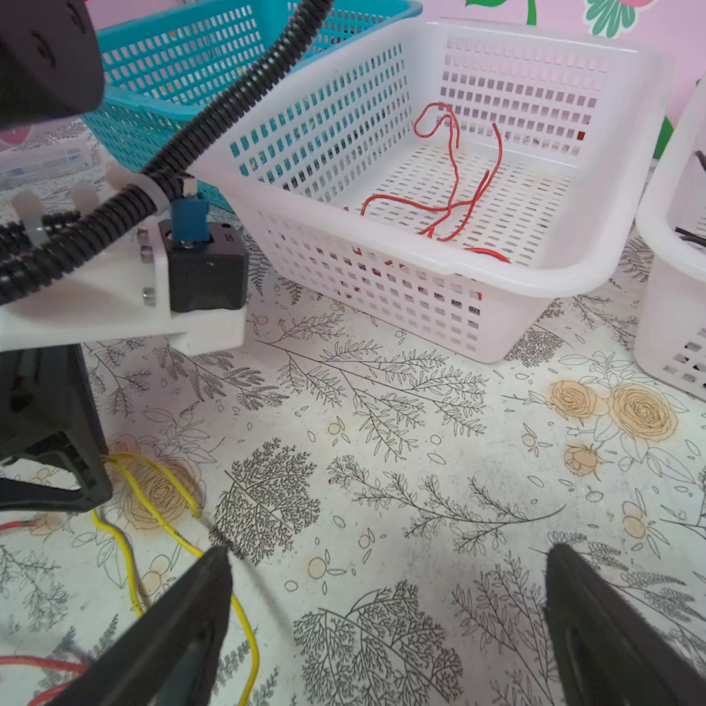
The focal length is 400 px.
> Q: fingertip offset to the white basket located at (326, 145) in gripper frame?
left by 50 millimetres, up by 76 millimetres, forward by 328 millimetres
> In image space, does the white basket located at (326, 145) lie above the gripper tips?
yes
